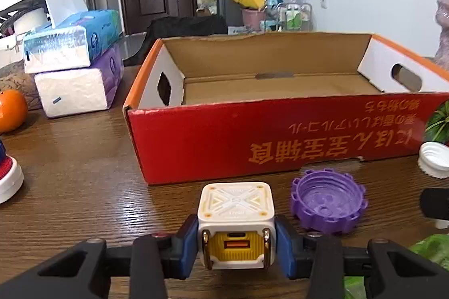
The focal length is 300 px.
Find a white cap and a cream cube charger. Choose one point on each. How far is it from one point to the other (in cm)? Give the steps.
White cap: at (436, 160), depth ≈ 23.3 cm
Cream cube charger: at (236, 214), depth ≈ 13.8 cm
Difference across the image ≈ 18.4 cm
Depth difference = 23.3 - 13.8 = 9.5 cm
Straight-line distance = sqrt(difference across the image^2 + depth difference^2) = sqrt(18.4^2 + 9.5^2) = 20.7 cm
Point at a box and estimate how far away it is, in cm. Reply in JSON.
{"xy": [211, 108], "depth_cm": 20.5}
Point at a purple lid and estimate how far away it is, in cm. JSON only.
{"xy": [327, 200], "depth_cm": 19.9}
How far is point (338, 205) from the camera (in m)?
0.19
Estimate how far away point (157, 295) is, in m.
0.07
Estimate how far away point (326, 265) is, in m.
0.08
